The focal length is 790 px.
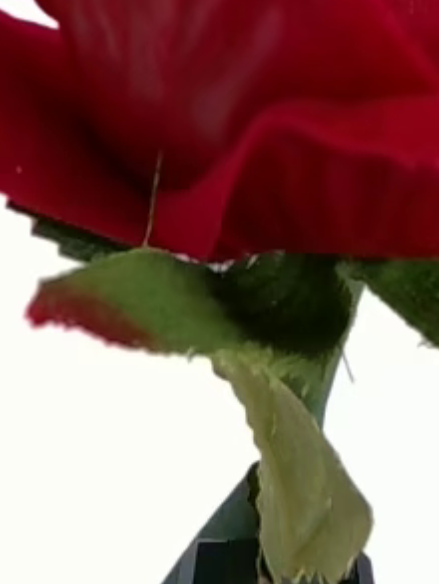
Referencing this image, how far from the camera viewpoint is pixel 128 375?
1.290 feet

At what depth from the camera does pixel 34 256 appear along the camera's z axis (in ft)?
1.26

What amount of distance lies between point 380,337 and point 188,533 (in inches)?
6.71

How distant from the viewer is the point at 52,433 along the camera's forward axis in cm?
36.7

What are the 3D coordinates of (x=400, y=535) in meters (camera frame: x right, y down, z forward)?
(0.101, 0.134, 0.451)

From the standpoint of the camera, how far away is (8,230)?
1.253ft

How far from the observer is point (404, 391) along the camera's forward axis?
0.48 m

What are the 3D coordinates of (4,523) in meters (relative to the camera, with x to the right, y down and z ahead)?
(-0.088, 0.094, 0.348)

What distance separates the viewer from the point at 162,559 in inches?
14.89

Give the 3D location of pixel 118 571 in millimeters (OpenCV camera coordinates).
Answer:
(-43, 120, 367)

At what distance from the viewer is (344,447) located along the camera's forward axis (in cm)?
44.8

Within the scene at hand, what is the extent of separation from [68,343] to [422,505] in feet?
0.75

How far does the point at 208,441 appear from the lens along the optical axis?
1.331ft

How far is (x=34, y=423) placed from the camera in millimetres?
365

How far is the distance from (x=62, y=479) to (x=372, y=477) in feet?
0.58
